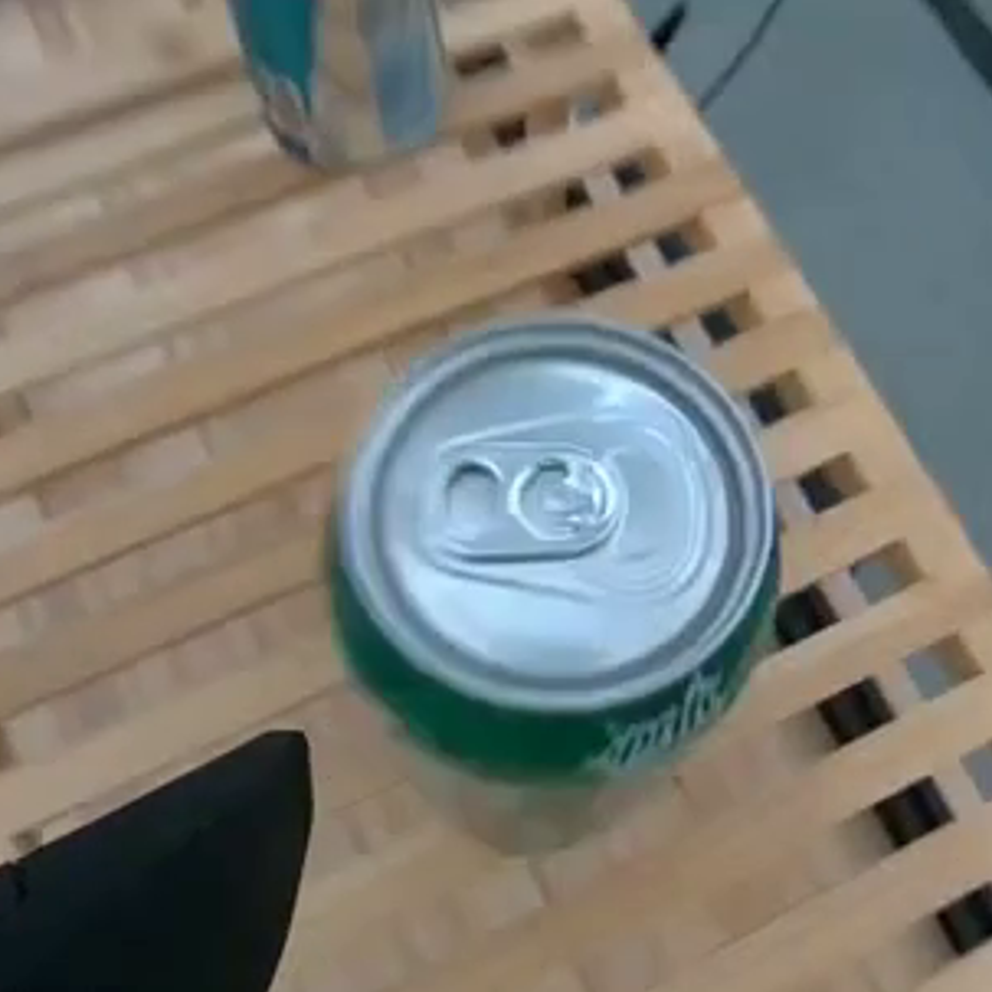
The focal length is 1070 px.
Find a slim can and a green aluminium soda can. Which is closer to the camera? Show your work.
Slim can: at (342, 44), depth ≈ 25.6 cm
Green aluminium soda can: at (551, 525), depth ≈ 13.6 cm
Comparison: 13.6 < 25.6
Answer: green aluminium soda can
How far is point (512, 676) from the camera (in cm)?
13.1
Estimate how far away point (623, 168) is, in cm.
31.2
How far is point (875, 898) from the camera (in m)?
0.244
